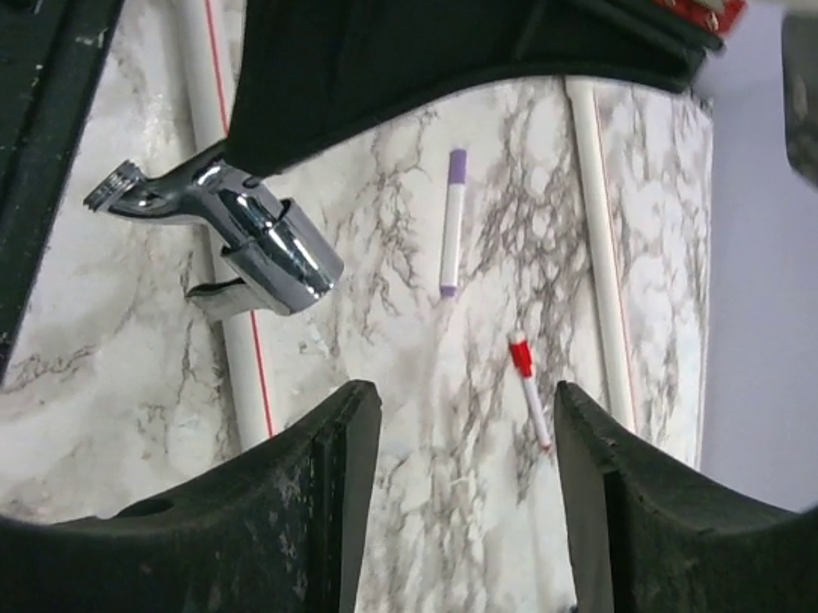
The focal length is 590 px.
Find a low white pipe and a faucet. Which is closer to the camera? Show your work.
Low white pipe: pixel (605, 284), depth ≈ 61.1 cm
Faucet: pixel (287, 267), depth ≈ 18.8 cm
Compare the depths: 18.8 < 61.1
Answer: faucet
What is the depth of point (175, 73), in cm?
34.3
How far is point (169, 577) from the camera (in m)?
0.052
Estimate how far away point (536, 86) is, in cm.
57.5
